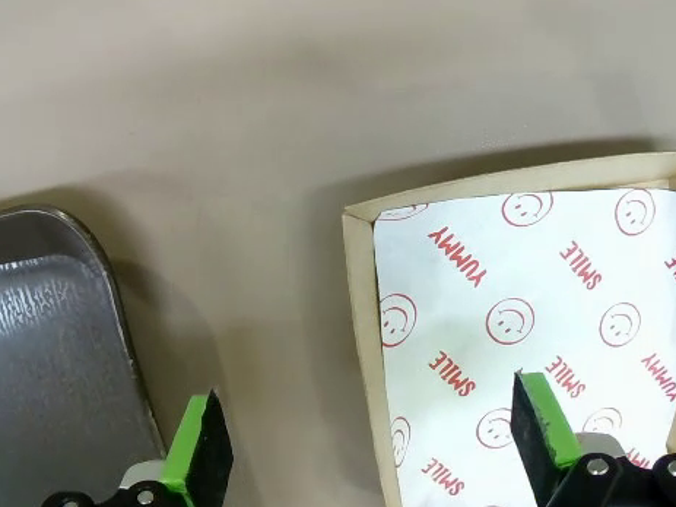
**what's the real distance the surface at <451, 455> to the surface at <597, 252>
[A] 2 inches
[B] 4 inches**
B

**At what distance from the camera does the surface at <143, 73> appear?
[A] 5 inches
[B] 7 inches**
B

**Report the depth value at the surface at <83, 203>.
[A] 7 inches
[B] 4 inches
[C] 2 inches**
A

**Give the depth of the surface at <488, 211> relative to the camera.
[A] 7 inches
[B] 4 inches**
A

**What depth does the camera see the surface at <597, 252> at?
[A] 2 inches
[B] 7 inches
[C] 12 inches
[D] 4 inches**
B

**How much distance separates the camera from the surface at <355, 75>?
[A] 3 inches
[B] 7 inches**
B

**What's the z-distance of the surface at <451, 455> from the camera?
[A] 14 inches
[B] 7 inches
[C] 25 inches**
B

